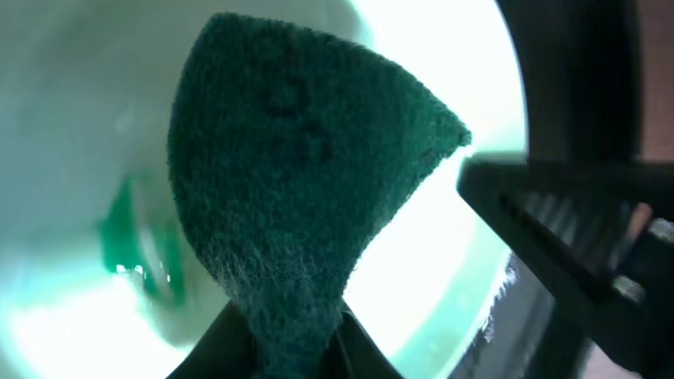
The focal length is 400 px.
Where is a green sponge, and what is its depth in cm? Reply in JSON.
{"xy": [310, 139], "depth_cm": 7.1}
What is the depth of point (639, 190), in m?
0.12
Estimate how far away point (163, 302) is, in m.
0.11
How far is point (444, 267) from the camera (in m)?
0.15
